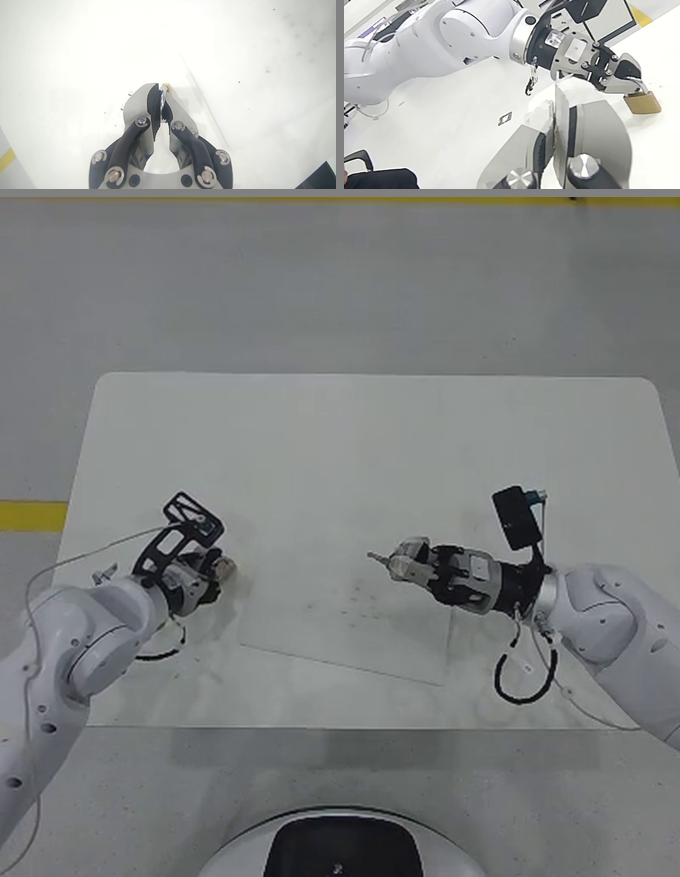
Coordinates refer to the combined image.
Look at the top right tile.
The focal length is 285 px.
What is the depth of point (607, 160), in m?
0.098
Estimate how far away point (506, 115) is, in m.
2.312
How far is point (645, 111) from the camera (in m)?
0.394
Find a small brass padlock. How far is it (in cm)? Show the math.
Position in the image: (641, 102)
Edge pixels: (628, 106), (658, 102)
Size in the image = √((658 - 628)² + (106 - 102)²) = 30 px
Real size ≈ 4.0 cm
Depth = focal length × real size / size in the image = 285 × 4.0 / 30 = 38.0 cm
